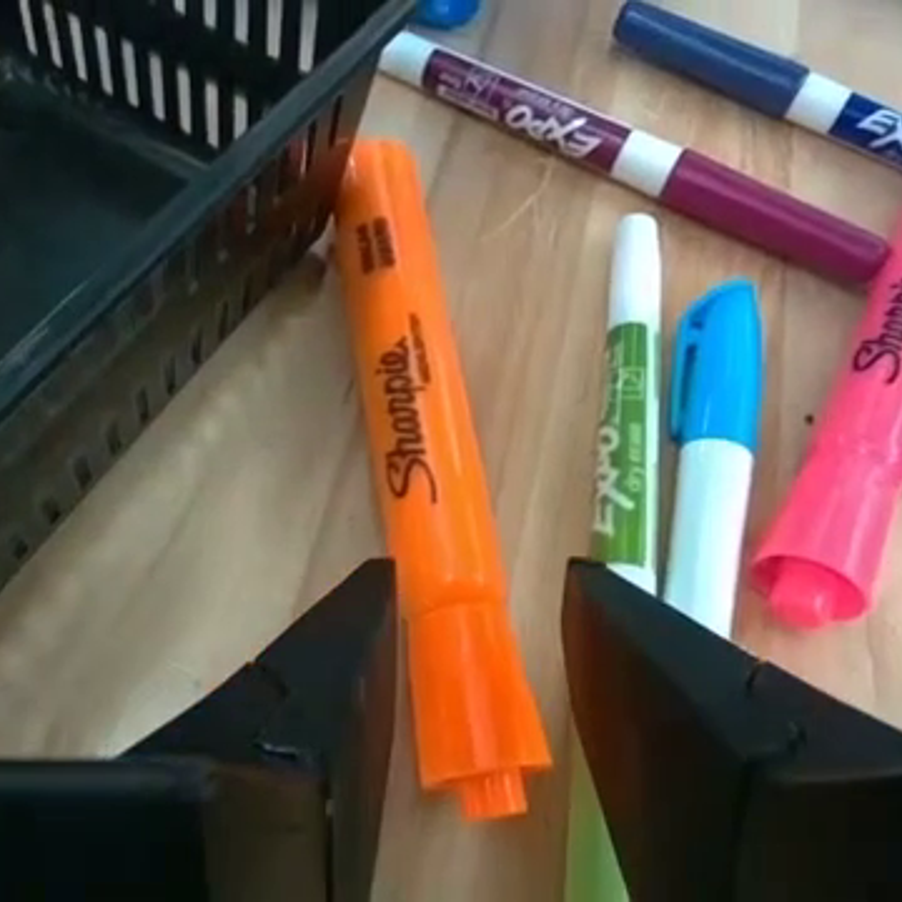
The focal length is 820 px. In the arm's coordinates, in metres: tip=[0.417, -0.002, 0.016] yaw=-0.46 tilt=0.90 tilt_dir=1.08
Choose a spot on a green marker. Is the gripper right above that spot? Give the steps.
Green marker: at (632, 437)
Where the gripper would land: (478, 625)
Offset right in the picture ~ 0.029 m
Offset up in the picture ~ 0.036 m
Picture right, in the arm's axes = (cos(yaw), sin(yaw)) = (cos(-0.46), sin(-0.46)) = (0.896, -0.444)
Picture up, in the arm's axes = (-sin(yaw), cos(yaw)) = (0.444, 0.896)
Move = offset right * picture right + offset up * picture up = 0.029 * (0.896, -0.444) + 0.036 * (0.444, 0.896) = (0.042, 0.019) m
Target = tip + move = (0.417, -0.002) + (0.042, 0.019) = (0.459, 0.017) m
Distance to move = sqrt(0.042**2 + 0.019**2) = 0.046 m
Lined up (within 0.02 m)? 0.046 >= 0.02, so no
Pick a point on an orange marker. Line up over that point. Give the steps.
Orange marker: at (482, 735)
Where the gripper would land: (478, 625)
Offset right in the picture ~ 0.000 m
Offset up in the picture ~ -0.014 m
Picture right, in the arm's axes = (cos(yaw), sin(yaw)) = (cos(-0.46), sin(-0.46)) = (0.896, -0.444)
Picture up, in the arm's axes = (-sin(yaw), cos(yaw)) = (0.444, 0.896)
Move = offset right * picture right + offset up * picture up = 0.000 * (0.896, -0.444) + (-0.014) * (0.444, 0.896) = (-0.006, -0.013) m
Target = tip + move = (0.417, -0.002) + (-0.006, -0.013) = (0.411, -0.015) m
Distance to move = sqrt((-0.006)**2 + (-0.013)**2) = 0.014 m
Lined up to begin with (within 0.02 m)? 0.014 < 0.02, so yes
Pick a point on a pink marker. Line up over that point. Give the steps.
Pink marker: at (815, 572)
Where the gripper would land: (478, 625)
Offset right in the picture ~ 0.055 m
Offset up in the picture ~ 0.012 m
Picture right, in the arm's axes = (cos(yaw), sin(yaw)) = (cos(-0.46), sin(-0.46)) = (0.896, -0.444)
Picture up, in the arm's axes = (-sin(yaw), cos(yaw)) = (0.444, 0.896)
Move = offset right * picture right + offset up * picture up = 0.055 * (0.896, -0.444) + 0.012 * (0.444, 0.896) = (0.055, -0.014) m
Target = tip + move = (0.417, -0.002) + (0.055, -0.014) = (0.472, -0.016) m
Distance to move = sqrt(0.055**2 + (-0.014)**2) = 0.057 m
Lined up to begin with (within 0.02 m)? 0.057 >= 0.02, so no
